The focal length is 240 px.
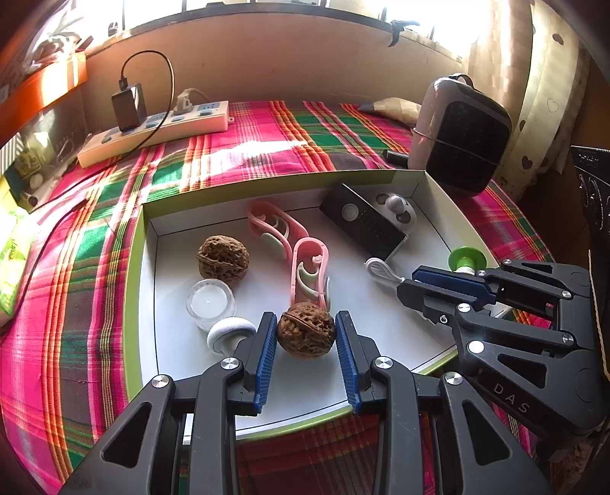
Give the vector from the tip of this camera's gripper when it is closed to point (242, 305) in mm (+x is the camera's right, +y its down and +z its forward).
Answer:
(-37, -7, 4)

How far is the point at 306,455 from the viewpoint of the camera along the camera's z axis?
0.090m

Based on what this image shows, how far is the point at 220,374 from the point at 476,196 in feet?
1.149

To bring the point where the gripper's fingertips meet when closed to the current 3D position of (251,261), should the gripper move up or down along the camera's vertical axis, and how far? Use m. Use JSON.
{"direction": "up", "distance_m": 0.033}

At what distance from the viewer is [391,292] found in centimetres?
15.2

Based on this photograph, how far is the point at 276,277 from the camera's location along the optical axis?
14.9 cm

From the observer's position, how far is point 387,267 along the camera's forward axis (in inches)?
5.84

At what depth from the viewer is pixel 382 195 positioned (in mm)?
180

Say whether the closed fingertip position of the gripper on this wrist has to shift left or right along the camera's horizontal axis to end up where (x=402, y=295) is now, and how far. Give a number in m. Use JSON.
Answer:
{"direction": "right", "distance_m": 0.062}

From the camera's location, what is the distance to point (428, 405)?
6.1 centimetres

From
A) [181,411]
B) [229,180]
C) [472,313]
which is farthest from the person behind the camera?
[229,180]

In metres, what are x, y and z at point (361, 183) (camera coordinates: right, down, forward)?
(0.046, -0.062, 0.182)

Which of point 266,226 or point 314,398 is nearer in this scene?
point 314,398

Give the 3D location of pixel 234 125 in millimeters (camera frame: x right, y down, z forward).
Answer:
(-101, -191, 287)

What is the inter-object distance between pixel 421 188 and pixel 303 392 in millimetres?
200

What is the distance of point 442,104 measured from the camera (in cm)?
16.2

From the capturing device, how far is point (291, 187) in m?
0.165

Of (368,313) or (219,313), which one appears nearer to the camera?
(219,313)

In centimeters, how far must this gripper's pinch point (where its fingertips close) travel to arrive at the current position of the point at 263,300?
2.8

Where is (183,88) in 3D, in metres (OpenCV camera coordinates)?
(-0.246, -0.345, 0.337)

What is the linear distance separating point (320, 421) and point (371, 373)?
27mm

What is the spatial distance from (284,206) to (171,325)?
116 mm

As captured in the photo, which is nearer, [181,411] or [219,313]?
[181,411]

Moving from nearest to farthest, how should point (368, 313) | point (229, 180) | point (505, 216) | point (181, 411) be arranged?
1. point (181, 411)
2. point (368, 313)
3. point (229, 180)
4. point (505, 216)

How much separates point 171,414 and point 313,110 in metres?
0.430

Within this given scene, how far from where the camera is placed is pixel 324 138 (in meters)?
0.280

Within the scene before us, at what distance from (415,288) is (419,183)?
12.4 cm
